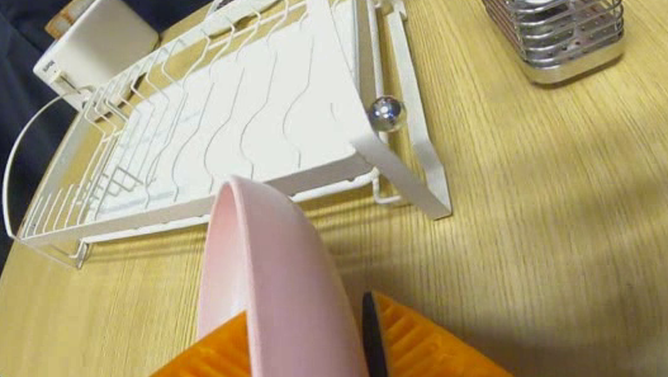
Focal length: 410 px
Distance between pixel (439, 29) and the pink plate at (287, 342) please
0.31m
Of pixel (150, 119) and the dish rack at (236, 113), which has the smaller depth?
the dish rack at (236, 113)
Is it the case that pixel (439, 29) lies farther from the camera than pixel (336, 353)? True or false?
true
what is distance between pixel (506, 89) and pixel (60, 269)
0.53m
